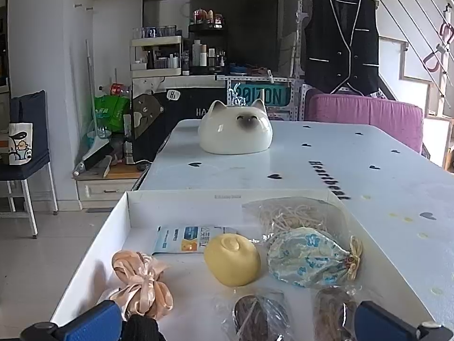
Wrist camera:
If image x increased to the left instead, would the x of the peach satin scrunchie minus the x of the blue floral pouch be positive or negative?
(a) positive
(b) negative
a
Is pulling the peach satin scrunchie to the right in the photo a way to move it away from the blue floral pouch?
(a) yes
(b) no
b
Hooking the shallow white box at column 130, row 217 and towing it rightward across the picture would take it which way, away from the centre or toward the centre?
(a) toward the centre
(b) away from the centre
a
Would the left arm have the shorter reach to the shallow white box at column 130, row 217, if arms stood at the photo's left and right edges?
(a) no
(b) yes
b
